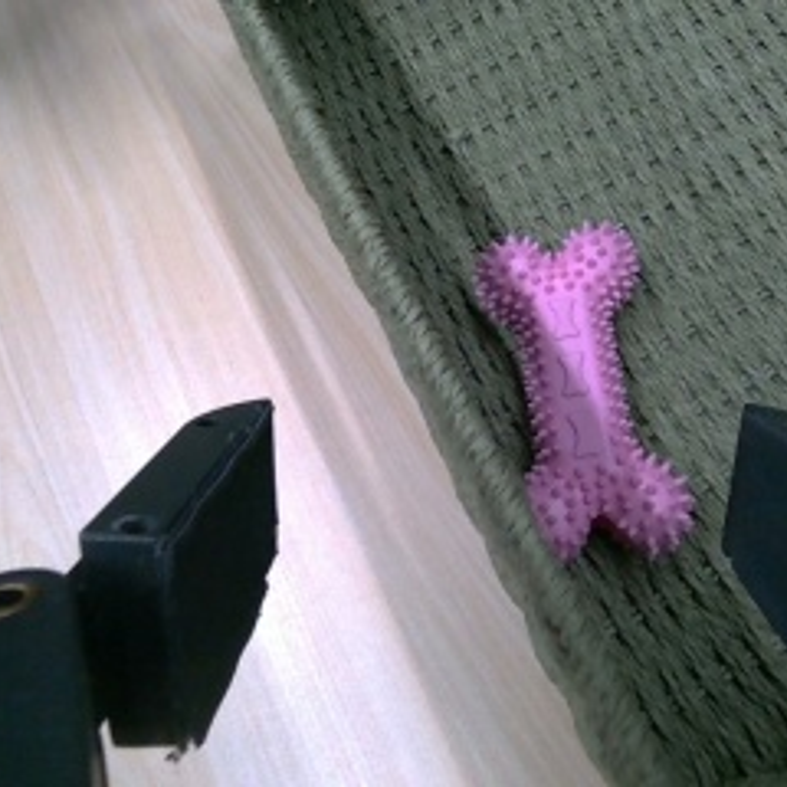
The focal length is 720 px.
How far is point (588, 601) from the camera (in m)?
0.236
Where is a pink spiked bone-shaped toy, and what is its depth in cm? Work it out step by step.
Position in the image: (552, 296)
Edges: (552, 252), (614, 534)
Size in pixels = √((614 − 552)² + (534 − 252)²) = 289 px
Physical size ≈ 9.8 cm
Depth = focal length × physical size ÷ size in pixels = 720 × 9.8 ÷ 289 = 24.4 cm
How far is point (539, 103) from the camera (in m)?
0.307
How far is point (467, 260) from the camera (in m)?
0.285
